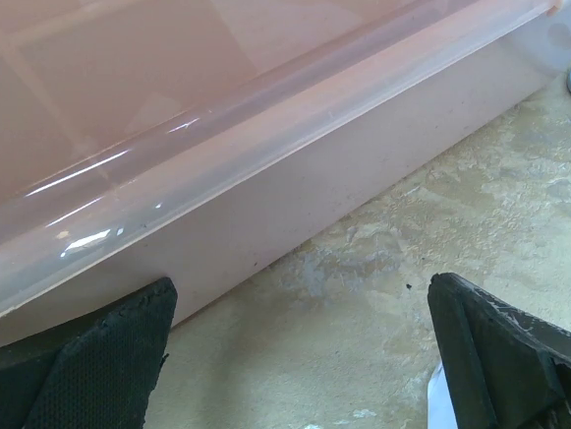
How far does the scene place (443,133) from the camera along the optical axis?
0.210m

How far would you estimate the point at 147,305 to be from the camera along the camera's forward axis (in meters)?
0.129

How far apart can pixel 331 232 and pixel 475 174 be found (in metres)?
0.088

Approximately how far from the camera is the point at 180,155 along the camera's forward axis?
11.6 cm

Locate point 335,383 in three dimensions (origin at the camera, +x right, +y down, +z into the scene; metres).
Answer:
(0.022, 0.072, 0.180)

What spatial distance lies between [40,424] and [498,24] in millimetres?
171

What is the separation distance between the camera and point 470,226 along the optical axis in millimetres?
210

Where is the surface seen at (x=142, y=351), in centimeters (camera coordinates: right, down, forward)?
(-4.0, 3.9, 12.5)

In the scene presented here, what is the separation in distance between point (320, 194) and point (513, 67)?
0.391 feet

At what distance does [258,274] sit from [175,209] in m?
0.103

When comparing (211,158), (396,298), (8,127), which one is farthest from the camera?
(8,127)

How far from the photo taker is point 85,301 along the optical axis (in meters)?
0.130

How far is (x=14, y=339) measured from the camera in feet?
0.388

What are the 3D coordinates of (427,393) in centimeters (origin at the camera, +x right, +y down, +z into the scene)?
(6.0, 7.5, 17.2)

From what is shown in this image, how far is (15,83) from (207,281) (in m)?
0.134

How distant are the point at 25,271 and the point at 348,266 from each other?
140 mm

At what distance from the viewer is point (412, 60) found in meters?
0.127

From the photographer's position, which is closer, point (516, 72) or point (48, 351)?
point (48, 351)

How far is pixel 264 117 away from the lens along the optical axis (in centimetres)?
11.9

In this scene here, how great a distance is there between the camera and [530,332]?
0.086m

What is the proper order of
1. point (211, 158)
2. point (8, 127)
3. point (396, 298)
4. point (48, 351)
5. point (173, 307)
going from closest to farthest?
1. point (48, 351)
2. point (211, 158)
3. point (173, 307)
4. point (396, 298)
5. point (8, 127)

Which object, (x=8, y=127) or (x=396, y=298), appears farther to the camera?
(x=8, y=127)

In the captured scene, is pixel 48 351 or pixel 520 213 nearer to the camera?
pixel 48 351
